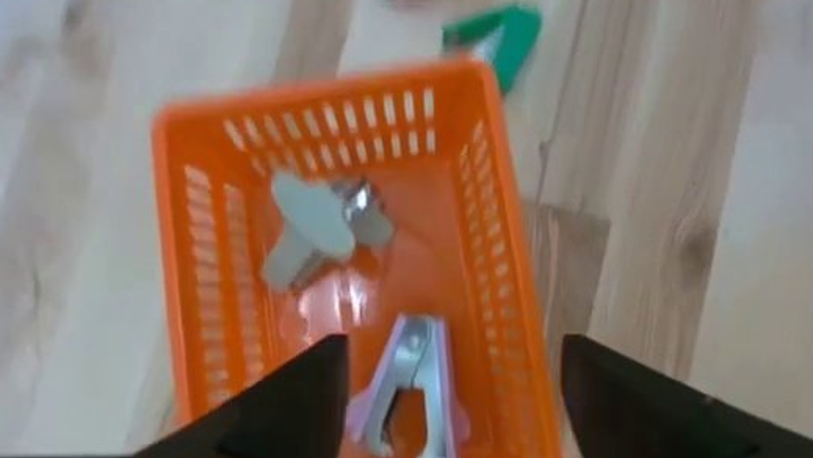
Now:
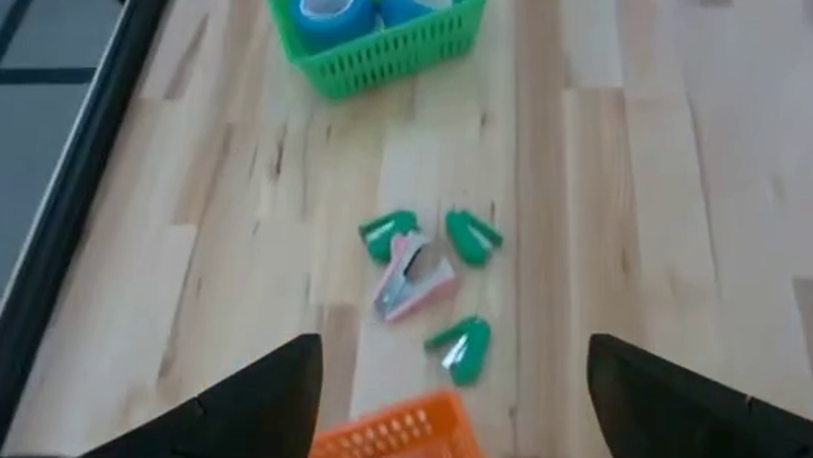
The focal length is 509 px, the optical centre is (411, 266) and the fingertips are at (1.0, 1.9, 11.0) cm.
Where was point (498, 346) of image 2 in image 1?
[545, 52]
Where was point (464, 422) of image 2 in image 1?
[491, 105]
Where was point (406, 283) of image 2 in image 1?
out of view
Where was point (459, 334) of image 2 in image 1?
[496, 23]
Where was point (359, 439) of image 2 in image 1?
[333, 123]
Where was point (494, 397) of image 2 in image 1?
[525, 121]
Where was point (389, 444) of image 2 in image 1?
[372, 151]
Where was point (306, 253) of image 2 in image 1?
out of view
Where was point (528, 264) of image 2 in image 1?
out of view
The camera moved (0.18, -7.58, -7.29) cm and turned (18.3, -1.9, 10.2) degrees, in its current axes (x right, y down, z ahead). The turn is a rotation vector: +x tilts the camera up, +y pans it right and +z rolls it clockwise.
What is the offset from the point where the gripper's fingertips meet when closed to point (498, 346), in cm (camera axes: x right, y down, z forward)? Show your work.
In image 1: (545, 52)
Lens distortion: small
Corrected for the turn = (545, 52) rotated by (-18.3, 1.9, -10.2) degrees = (528, 205)
Disparity in y = 205 - 346 = -141 px
Pixels from centre = 205 - 266 = -61 px
Depth = (focal length * move down - pixels from centre * move ahead) / disparity = (509 * (-7.58) - (-61) * (-7.29)) / (-141) = (-3858.22 - 444.69) / (-141) = -4302.91 / (-141) = 30.5 cm
Right of the camera = (x - centre x) * depth / focal length = (498 - 411) * 30.5 / 509 = 5.2 cm
Down from the camera = (y - centre y) * depth / focal length = (346 - 266) * 30.5 / 509 = 4.8 cm
From the fingertips = (right, down, depth) - fingertips = (5.2, 4.8, 30.5) - (1.0, 1.9, 11.0) = (4.2, 2.9, 19.5) cm
Between the fingers? no
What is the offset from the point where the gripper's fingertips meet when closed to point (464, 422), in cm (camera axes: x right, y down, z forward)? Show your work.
In image 1: (491, 105)
Lens distortion: small
Corrected for the turn = (491, 105) rotated by (-18.3, 1.9, -10.2) degrees = (490, 259)
Disparity in y = 259 - 422 = -163 px
Pixels from centre = 259 - 266 = -7 px
Depth = (focal length * move down - pixels from centre * move ahead) / disparity = (509 * (-7.58) - (-7) * (-7.29)) / (-163) = (-3858.22 - 51.03) / (-163) = -3909.25 / (-163) = 24.0 cm
Right of the camera = (x - centre x) * depth / focal length = (464 - 411) * 24.0 / 509 = 2.5 cm
Down from the camera = (y - centre y) * depth / focal length = (422 - 266) * 24.0 / 509 = 7.4 cm
From the fingertips = (right, down, depth) - fingertips = (2.5, 7.4, 24.0) - (1.0, 1.9, 11.0) = (1.5, 5.5, 13.0) cm
Between the fingers? no
